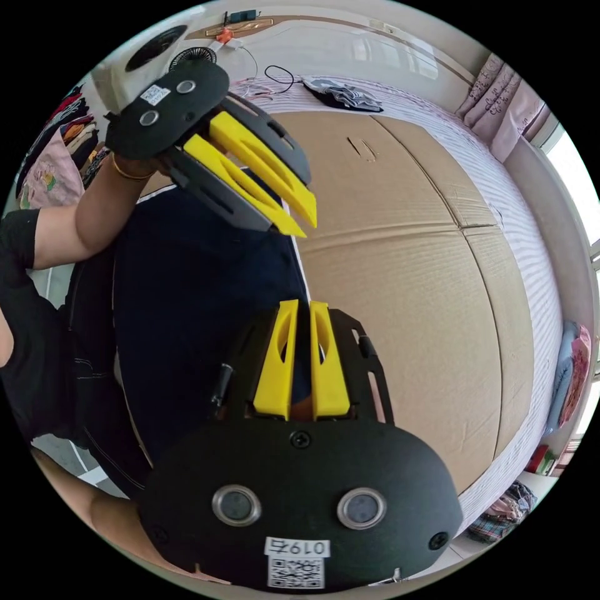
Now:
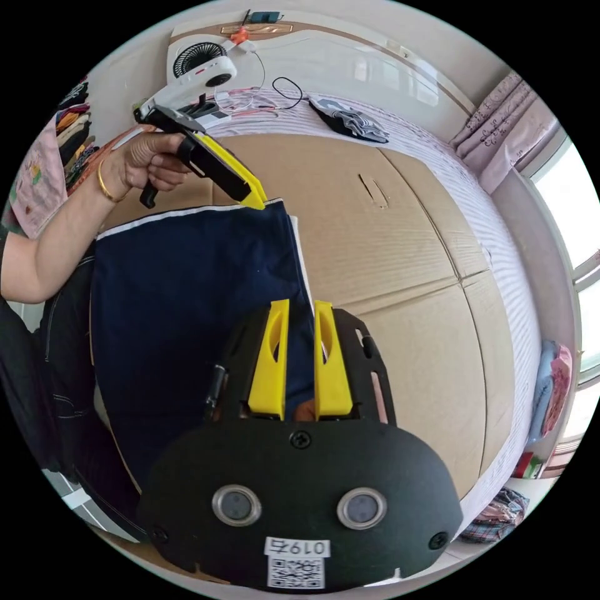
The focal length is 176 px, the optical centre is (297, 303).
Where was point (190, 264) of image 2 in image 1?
[194, 214]
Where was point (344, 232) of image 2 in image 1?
[328, 181]
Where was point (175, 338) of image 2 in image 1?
[179, 268]
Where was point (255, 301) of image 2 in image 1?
[243, 233]
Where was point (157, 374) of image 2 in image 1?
[162, 300]
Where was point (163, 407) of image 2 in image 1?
[163, 327]
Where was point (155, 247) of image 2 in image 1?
[168, 208]
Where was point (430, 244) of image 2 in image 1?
[423, 192]
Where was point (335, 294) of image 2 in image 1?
[317, 228]
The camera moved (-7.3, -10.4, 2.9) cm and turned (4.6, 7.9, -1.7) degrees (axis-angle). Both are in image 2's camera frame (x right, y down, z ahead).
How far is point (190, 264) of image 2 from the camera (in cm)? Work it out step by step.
In image 1: (194, 214)
Lens distortion: too large to triangulate
Estimated depth ≈ 26.0 cm
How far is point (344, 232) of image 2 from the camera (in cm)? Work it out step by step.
In image 1: (328, 181)
Lens distortion: too large to triangulate
Estimated depth ≈ 36.1 cm
